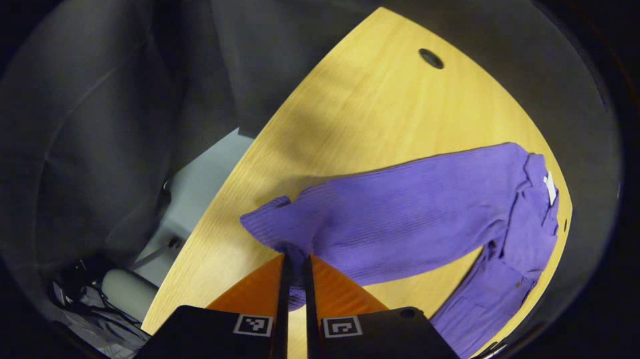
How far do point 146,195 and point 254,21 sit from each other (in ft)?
2.040

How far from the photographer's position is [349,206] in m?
0.181

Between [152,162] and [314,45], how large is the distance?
0.559 meters

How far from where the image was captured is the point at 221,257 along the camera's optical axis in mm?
156

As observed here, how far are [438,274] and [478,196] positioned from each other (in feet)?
0.388

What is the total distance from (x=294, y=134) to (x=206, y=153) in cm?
72.4

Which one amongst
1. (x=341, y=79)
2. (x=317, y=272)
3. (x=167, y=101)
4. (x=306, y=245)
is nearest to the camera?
(x=317, y=272)

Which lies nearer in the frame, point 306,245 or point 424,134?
point 306,245

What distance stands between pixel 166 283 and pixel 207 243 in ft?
0.226

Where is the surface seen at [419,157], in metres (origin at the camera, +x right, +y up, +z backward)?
(0.114, 0.027, -0.225)

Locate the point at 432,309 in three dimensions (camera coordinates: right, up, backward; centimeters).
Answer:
(13.9, -17.6, -18.5)

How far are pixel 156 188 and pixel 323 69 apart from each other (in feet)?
2.007

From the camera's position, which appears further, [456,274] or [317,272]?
[456,274]

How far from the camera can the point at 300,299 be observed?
11.0cm

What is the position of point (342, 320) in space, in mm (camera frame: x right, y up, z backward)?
(10, -62, -66)

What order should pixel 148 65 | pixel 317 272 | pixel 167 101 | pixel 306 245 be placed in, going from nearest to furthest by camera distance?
pixel 317 272, pixel 306 245, pixel 148 65, pixel 167 101

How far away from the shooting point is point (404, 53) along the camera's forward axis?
0.941 ft

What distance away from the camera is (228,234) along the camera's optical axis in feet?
0.531

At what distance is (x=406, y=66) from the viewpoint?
0.274 meters

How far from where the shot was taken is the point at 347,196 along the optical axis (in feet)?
0.605

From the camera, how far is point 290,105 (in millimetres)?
203

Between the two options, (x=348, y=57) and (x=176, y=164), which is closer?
(x=348, y=57)

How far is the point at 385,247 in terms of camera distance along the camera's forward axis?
18.0cm
